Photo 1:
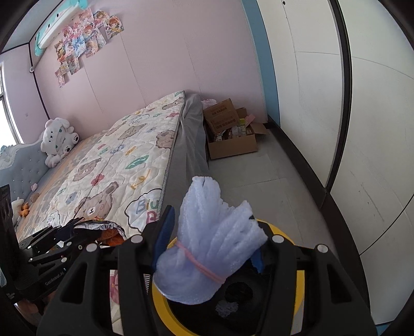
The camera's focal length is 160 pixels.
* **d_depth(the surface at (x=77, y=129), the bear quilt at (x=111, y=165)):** 39.5 inches
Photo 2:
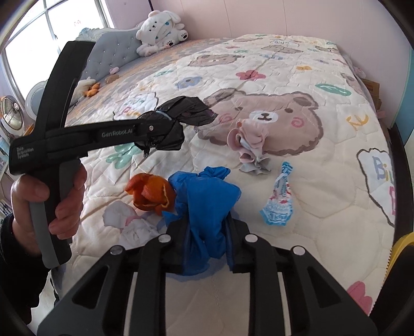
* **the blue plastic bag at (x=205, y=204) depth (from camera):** 4.0 inches
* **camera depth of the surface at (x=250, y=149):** 6.7 inches
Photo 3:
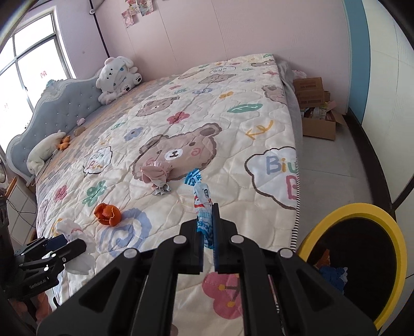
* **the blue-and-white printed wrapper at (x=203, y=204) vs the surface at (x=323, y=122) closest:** the blue-and-white printed wrapper at (x=203, y=204)
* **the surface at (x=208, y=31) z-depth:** 43.7 inches
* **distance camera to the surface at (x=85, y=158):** 20.6 inches
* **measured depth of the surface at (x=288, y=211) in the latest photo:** 8.0 inches
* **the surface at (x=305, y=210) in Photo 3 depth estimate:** 28.2 inches
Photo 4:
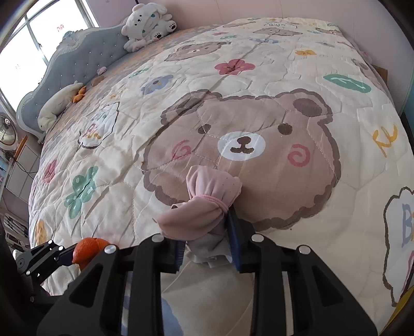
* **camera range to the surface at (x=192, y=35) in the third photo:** 46.8 inches
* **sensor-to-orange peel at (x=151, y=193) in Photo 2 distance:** 6.4 inches
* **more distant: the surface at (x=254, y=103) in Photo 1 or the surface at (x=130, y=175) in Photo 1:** the surface at (x=254, y=103) in Photo 1
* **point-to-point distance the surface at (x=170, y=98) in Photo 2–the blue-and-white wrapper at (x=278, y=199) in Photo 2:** 13.4 inches
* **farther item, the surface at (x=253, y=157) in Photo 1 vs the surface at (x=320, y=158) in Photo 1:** the surface at (x=253, y=157) in Photo 1
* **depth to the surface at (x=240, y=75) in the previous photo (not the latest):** 30.9 inches
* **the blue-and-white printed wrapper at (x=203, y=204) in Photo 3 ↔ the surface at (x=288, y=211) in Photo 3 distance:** 5.9 inches
